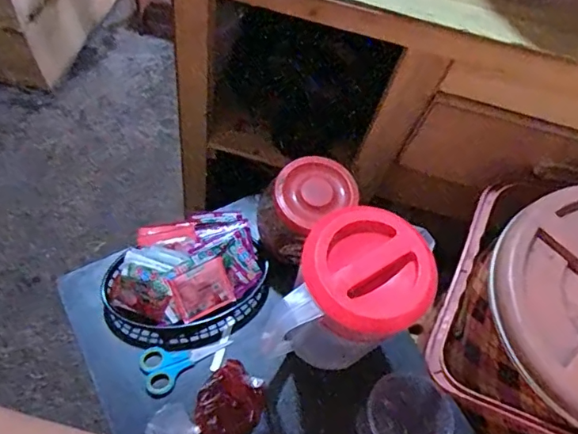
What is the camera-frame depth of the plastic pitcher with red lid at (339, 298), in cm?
58.6
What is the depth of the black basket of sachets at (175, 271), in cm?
67.3
